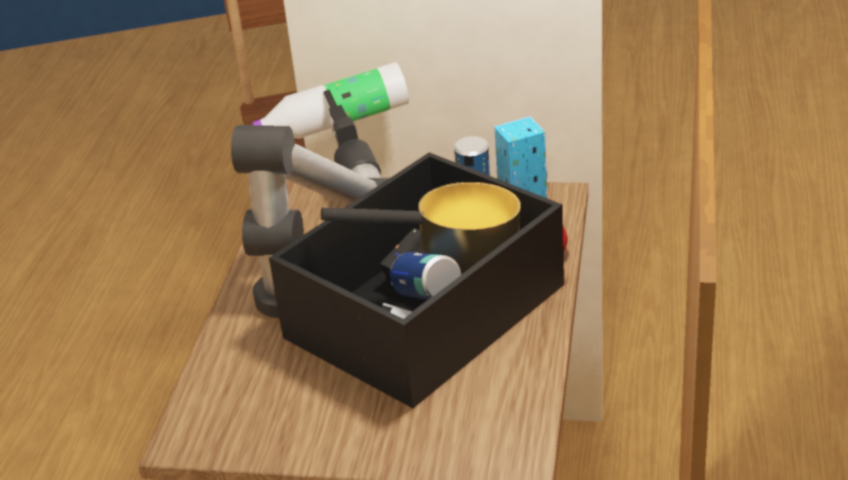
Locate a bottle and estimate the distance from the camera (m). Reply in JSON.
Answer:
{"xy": [345, 92], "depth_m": 2.704}

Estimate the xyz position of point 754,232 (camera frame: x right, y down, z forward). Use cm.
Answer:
(96.6, -2.2, 397.9)

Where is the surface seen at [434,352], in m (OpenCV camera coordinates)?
(0.017, 0.177, 2.146)

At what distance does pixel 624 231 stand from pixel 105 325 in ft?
5.018

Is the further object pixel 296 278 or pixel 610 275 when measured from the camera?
pixel 610 275

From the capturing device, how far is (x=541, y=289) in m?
2.333

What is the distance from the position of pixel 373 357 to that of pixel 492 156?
92.7cm

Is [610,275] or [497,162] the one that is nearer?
[497,162]

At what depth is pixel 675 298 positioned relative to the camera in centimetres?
375.3

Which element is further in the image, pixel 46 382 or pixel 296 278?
pixel 46 382

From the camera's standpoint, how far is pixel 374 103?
2718 millimetres

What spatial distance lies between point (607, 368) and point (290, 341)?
1419mm

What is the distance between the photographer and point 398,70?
2.724 meters

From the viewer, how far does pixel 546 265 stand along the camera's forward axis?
7.607ft

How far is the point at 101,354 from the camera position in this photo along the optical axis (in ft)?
12.289

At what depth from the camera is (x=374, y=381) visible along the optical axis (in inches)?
86.33

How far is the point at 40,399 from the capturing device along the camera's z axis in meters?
3.609

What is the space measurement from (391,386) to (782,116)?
8.929 feet
